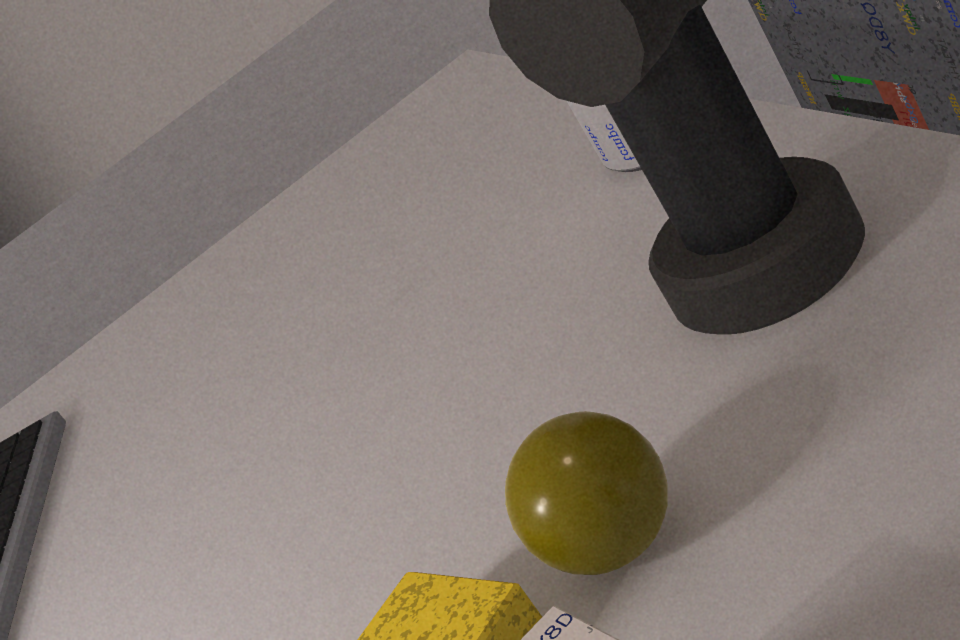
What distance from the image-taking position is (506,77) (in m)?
1.18

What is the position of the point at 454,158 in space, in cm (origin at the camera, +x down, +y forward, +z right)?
(-11.6, 109.8, -1.8)

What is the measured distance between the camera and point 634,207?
88.8 cm

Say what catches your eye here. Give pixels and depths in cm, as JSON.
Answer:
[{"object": "ball", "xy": [586, 493], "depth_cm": 59.6}]

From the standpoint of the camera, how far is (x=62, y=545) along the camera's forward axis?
3.052ft

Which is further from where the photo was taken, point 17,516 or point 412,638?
point 17,516

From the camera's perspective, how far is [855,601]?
55.0cm

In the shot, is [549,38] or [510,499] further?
[549,38]

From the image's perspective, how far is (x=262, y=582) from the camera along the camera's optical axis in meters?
0.77

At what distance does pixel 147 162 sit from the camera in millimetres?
4738

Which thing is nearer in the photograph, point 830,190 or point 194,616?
point 830,190

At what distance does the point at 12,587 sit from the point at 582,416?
44.0cm

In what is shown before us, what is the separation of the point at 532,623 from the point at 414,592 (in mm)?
57

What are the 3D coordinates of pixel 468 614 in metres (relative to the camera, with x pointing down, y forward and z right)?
(0.118, 0.612, -0.005)

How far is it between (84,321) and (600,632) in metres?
3.52

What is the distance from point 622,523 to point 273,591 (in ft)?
0.77

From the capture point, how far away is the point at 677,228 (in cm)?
73.3

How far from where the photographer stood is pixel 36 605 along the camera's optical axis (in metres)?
0.89
